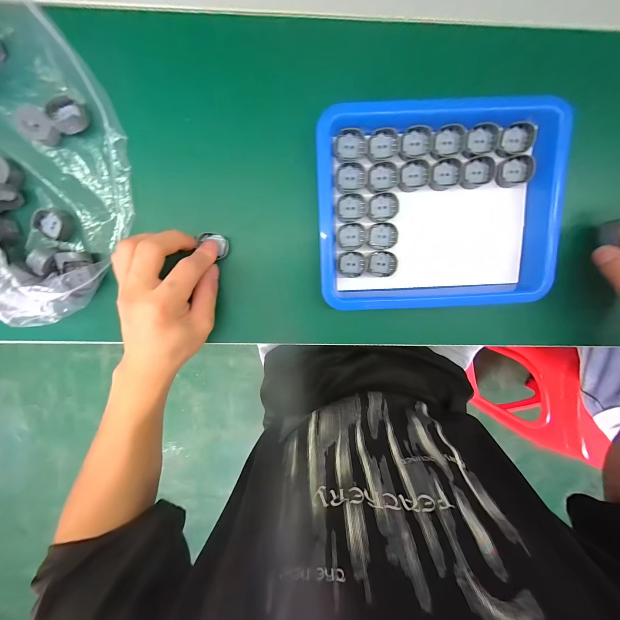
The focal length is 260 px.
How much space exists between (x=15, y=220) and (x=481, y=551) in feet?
1.54

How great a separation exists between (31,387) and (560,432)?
179.5 centimetres

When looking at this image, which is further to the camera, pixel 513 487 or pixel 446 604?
pixel 513 487

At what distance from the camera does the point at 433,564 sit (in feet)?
0.56

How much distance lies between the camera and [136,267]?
0.20 metres

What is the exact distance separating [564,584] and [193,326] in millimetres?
306

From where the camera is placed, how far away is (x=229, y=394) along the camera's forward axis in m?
1.09

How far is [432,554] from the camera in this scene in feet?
0.58

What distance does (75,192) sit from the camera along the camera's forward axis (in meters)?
0.24

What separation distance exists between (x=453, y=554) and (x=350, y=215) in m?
0.27

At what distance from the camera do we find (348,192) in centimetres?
24.4

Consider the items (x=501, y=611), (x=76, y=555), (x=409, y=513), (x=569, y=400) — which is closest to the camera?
(x=501, y=611)

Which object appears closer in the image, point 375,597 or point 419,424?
point 375,597

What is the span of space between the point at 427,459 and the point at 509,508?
0.06 metres

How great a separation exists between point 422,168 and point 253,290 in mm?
205

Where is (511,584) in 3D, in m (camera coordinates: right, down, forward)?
(0.122, 0.166, 0.159)

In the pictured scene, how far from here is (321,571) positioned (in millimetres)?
164

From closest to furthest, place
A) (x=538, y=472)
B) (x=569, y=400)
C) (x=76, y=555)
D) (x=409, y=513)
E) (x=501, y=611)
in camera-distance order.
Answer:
(x=501, y=611) < (x=409, y=513) < (x=76, y=555) < (x=569, y=400) < (x=538, y=472)

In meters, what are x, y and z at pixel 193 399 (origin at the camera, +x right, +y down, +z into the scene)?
(-0.476, 0.366, 1.070)

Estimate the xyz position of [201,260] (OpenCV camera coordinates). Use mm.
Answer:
(-93, -43, 226)

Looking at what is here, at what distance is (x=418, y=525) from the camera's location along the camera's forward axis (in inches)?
7.63

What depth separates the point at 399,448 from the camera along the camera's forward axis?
265mm

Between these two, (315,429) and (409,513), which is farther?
(315,429)
